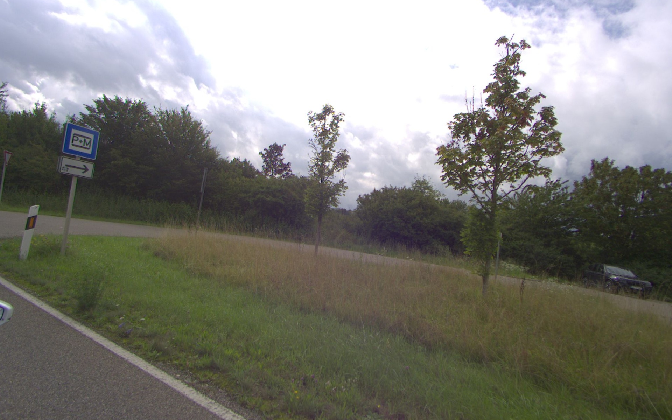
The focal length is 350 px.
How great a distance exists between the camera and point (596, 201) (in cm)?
2757

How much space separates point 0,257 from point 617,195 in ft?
113

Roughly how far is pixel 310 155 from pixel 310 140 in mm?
683

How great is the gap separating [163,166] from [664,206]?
3426cm

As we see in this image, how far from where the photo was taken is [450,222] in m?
27.4

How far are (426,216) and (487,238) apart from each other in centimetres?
2012

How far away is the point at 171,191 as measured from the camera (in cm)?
2535

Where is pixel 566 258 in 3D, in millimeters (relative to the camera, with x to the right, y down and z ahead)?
(17076, 2827, 25727)

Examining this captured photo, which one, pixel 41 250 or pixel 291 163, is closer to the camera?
pixel 41 250

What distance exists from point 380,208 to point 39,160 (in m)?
22.9

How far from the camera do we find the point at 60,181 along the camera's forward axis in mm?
21799

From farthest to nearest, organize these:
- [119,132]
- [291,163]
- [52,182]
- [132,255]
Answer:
[291,163], [119,132], [52,182], [132,255]

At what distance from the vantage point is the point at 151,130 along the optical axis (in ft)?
78.4

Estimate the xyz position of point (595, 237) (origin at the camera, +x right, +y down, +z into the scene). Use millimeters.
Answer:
(20477, 1349, 27447)

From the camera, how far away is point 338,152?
12.6 meters

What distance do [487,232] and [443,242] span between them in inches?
685

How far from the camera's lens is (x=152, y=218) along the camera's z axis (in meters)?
22.2

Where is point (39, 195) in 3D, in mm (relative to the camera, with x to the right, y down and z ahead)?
(-18542, -1447, 21511)

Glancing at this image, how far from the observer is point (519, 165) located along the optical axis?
777 centimetres

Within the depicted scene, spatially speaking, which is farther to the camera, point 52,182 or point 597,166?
point 597,166

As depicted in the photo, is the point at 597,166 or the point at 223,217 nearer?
the point at 223,217

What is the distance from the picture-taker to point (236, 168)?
28.4 m

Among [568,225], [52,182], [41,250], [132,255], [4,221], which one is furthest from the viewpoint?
[568,225]
